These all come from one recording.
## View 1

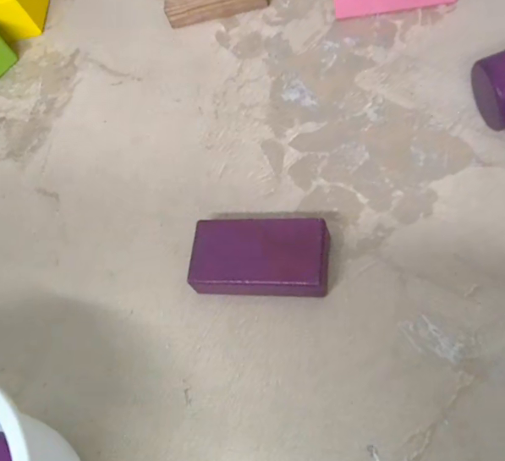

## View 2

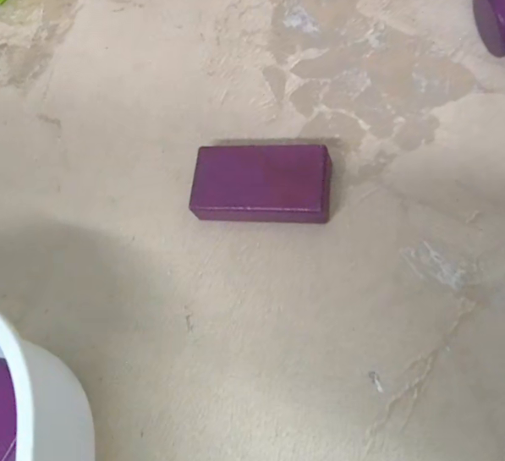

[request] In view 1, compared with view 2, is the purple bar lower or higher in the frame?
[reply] Lower
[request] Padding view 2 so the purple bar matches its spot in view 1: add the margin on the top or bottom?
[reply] Top
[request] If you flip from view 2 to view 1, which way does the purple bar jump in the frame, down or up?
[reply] Down
